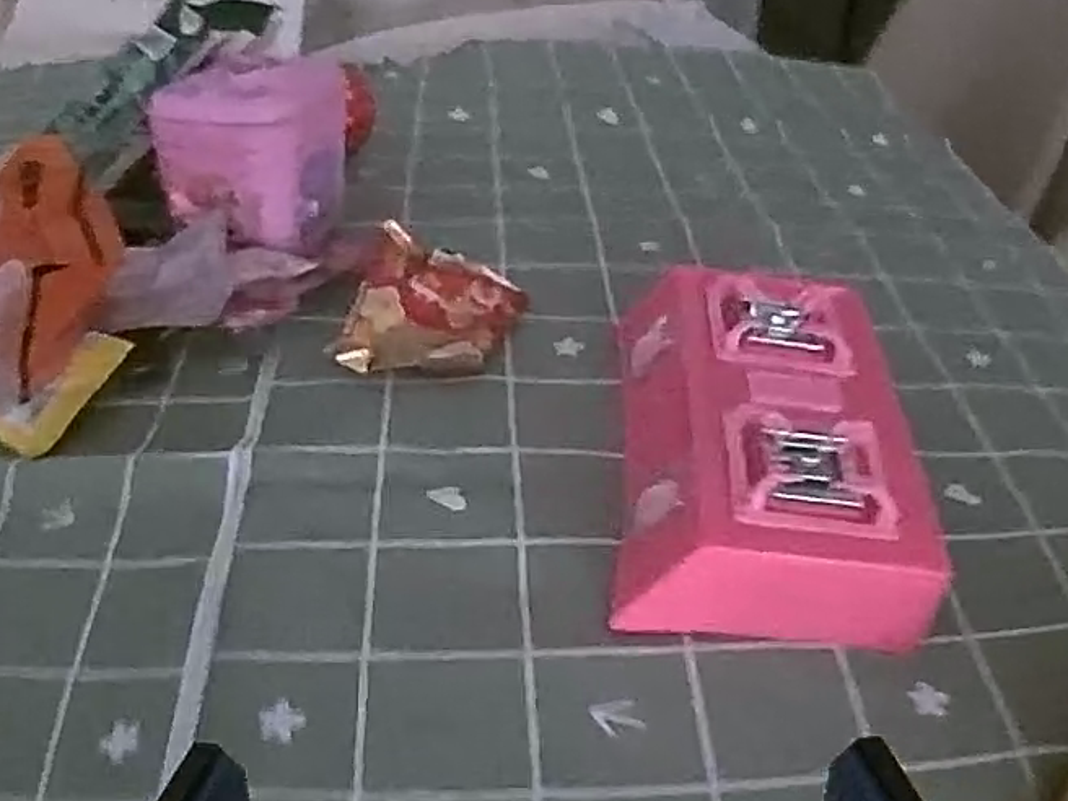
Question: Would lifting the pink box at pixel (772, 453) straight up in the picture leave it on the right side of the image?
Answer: yes

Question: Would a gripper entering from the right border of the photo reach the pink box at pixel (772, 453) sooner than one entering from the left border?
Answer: yes

